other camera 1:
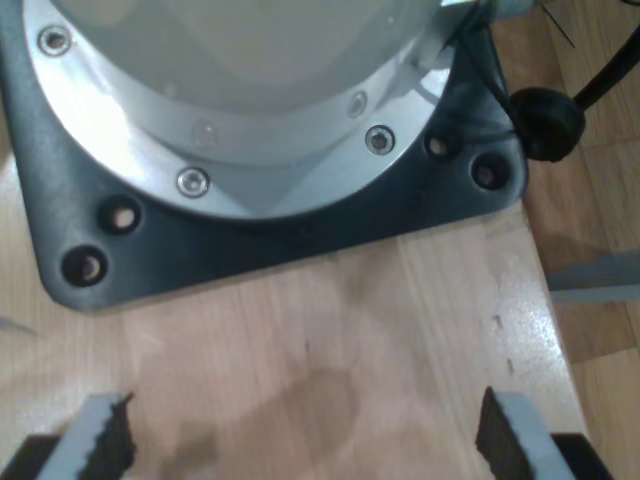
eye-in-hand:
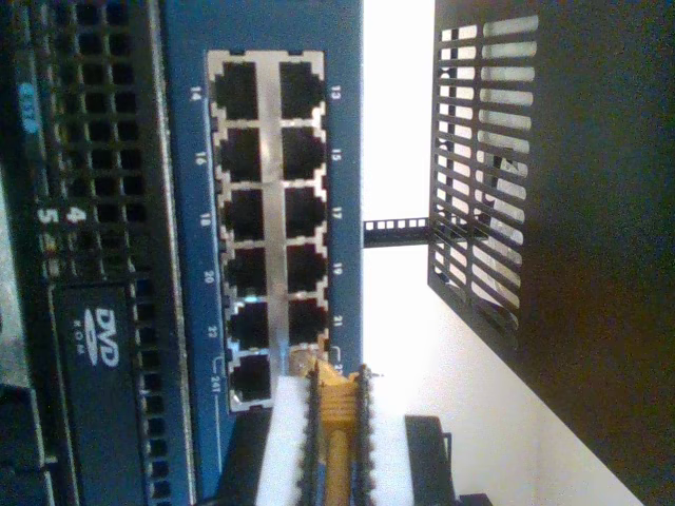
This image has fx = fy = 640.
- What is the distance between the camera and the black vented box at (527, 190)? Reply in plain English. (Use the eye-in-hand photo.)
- I'd estimate 39.2 centimetres.
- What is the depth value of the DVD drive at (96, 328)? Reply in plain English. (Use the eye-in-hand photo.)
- Around 14.0 centimetres.
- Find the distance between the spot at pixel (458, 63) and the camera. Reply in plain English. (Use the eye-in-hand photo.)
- It's 48.6 centimetres away.
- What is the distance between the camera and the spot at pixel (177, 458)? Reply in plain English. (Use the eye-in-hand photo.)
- I'd estimate 15.4 centimetres.
